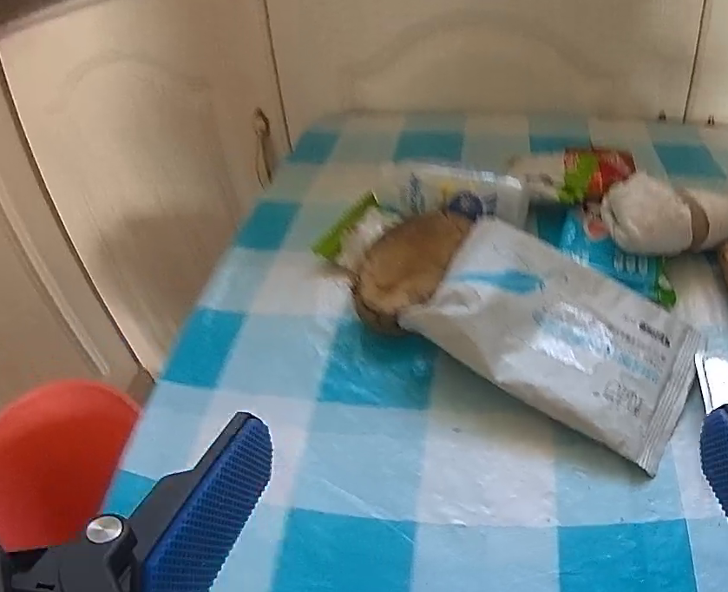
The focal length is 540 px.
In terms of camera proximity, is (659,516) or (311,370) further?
(311,370)

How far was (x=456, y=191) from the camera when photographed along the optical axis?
311 millimetres

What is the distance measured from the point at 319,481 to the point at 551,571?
0.10 m

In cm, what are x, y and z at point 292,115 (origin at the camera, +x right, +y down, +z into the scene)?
(-7.8, -18.0, 52.0)

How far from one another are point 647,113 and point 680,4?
11.4 cm

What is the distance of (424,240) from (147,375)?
2.752 feet

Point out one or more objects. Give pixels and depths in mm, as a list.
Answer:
- crumpled white plastic pouch [560,341]: 239 mm

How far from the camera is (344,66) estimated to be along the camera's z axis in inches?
18.59

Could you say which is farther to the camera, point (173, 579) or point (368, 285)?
point (368, 285)

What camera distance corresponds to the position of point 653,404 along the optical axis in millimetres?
211

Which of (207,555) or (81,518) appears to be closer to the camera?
(207,555)

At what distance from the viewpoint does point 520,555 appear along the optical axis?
18.3cm

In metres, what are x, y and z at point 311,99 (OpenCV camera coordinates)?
(-0.057, -0.192, 0.504)

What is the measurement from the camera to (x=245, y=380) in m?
0.27

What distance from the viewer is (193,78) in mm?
512

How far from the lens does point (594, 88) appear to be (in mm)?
428

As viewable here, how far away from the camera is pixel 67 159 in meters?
0.63

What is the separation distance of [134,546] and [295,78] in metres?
0.49
